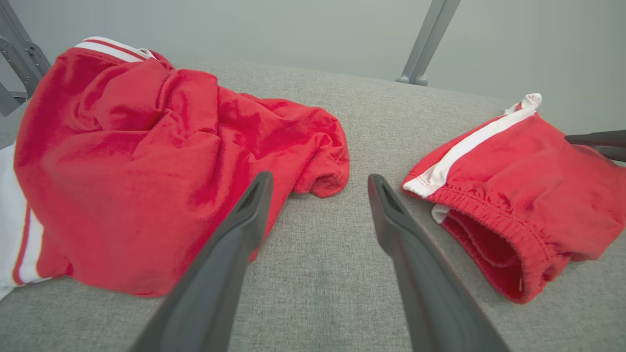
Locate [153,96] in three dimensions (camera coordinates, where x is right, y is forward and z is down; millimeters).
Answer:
(-119, 174, -55)

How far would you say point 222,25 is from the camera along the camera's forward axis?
44.0 cm

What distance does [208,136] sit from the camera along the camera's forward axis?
0.172 meters

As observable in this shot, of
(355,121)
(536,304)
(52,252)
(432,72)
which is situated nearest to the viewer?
(52,252)

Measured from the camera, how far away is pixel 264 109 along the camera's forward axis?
19.5 centimetres

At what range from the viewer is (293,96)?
27.3 centimetres

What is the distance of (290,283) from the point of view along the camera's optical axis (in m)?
0.144

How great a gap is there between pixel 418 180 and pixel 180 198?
0.165 m

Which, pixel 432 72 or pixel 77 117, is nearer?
pixel 77 117

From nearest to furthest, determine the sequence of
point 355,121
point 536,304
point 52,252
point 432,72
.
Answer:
point 52,252 < point 536,304 < point 355,121 < point 432,72

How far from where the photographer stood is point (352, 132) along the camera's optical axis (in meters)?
0.241

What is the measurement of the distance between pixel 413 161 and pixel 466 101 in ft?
0.620

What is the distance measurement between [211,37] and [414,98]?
39.3 centimetres

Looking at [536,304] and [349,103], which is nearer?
[536,304]

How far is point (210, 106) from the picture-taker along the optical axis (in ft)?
0.632

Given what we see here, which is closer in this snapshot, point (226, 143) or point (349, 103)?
point (226, 143)

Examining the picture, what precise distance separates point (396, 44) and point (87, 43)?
0.551 m

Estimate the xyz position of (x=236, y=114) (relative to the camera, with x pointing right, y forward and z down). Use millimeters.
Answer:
(-63, 199, -46)

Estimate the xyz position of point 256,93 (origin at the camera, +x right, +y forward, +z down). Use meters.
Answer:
(-0.062, 0.262, -0.083)

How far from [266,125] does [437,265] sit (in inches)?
5.98

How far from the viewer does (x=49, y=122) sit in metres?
0.162

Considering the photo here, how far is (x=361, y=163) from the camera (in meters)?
0.215

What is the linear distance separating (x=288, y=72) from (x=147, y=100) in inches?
7.64
